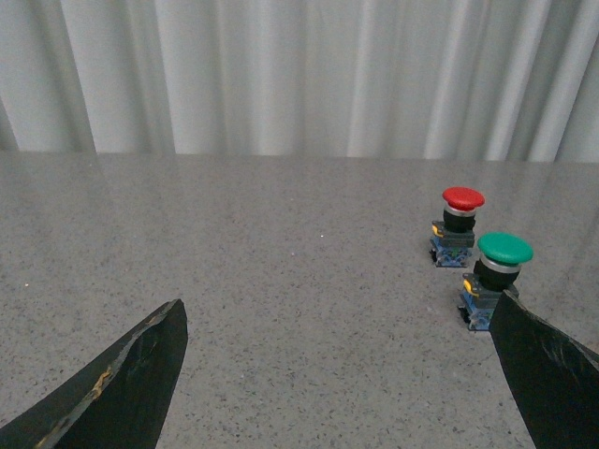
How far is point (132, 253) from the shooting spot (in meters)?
0.399

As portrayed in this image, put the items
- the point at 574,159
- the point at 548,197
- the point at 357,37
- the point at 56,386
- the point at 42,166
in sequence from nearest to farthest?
the point at 56,386 < the point at 548,197 < the point at 357,37 < the point at 42,166 < the point at 574,159

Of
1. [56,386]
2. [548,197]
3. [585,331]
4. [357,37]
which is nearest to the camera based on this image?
[56,386]

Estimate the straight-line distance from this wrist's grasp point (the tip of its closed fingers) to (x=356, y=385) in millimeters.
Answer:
180

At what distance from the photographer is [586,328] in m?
0.308

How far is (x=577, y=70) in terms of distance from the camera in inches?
24.04

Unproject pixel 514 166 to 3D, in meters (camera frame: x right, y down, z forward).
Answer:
(0.381, -0.113, 0.657)

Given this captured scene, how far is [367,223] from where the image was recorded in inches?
18.28

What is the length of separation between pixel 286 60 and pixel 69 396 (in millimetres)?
632

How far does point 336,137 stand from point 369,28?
0.180 metres

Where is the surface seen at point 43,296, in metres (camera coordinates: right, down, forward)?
(-0.233, 0.060, 0.338)

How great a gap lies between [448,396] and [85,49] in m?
0.698

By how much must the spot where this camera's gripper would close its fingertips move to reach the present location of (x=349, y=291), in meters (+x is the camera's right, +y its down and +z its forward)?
(0.038, 0.036, 0.246)

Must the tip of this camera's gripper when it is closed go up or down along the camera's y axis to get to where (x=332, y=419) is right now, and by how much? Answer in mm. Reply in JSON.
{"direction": "down", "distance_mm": 98}

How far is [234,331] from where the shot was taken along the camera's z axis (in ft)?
0.985

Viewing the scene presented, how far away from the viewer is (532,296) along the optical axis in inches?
13.56

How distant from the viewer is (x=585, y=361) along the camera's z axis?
74 millimetres

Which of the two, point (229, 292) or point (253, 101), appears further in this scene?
point (253, 101)

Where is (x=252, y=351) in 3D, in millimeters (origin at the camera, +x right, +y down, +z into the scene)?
(-36, 92, 283)

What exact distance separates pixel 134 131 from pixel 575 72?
0.768 metres

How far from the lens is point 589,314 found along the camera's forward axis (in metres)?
0.323

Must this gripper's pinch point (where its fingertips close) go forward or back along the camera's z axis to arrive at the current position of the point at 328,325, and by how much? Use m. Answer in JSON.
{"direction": "forward", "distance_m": 0.206}

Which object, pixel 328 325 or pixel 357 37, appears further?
pixel 357 37

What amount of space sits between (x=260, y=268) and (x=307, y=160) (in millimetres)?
344

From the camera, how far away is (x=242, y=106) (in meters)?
0.661

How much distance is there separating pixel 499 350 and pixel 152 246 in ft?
1.251

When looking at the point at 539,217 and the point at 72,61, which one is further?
the point at 72,61
